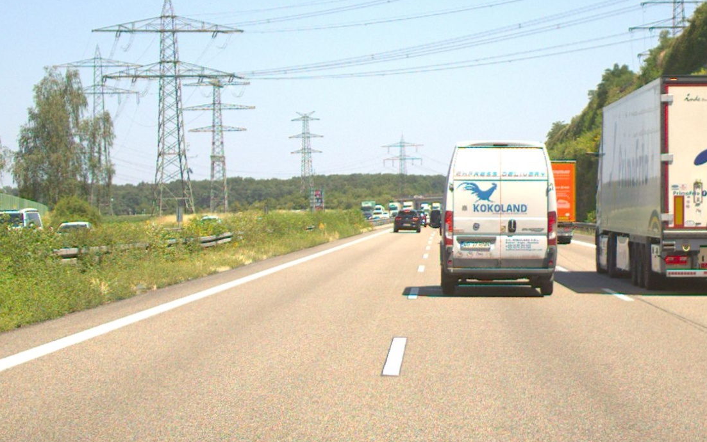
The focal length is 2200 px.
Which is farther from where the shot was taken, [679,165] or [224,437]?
[679,165]

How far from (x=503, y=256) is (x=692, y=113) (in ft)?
14.0

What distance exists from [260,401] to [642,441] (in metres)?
3.78

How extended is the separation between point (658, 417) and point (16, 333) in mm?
11761

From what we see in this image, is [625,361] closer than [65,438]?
No

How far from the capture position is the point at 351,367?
809 inches

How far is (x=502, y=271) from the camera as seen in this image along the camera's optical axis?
37.4 m

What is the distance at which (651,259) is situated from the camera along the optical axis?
149 ft

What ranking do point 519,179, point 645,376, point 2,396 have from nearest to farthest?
point 2,396 → point 645,376 → point 519,179

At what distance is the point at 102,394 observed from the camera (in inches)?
694

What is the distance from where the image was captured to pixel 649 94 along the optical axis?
45.3 metres

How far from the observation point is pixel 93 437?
47.3 ft

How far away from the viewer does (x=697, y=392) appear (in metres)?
18.1

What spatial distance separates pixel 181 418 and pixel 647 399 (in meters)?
4.01

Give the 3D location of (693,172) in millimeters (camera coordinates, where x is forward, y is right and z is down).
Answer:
(38368, 5956, -839)

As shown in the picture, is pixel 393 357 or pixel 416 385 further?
pixel 393 357

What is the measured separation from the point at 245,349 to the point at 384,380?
4505 millimetres

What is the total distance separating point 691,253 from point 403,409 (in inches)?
927

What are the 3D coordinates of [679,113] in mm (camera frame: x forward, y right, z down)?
(39450, 5883, -1915)

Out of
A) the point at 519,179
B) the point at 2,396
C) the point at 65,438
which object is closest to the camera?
the point at 65,438

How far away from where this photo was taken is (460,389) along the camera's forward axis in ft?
60.7

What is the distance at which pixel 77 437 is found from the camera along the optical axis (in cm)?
1445

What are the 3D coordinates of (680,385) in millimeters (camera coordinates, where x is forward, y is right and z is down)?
(18878, 2817, 1413)
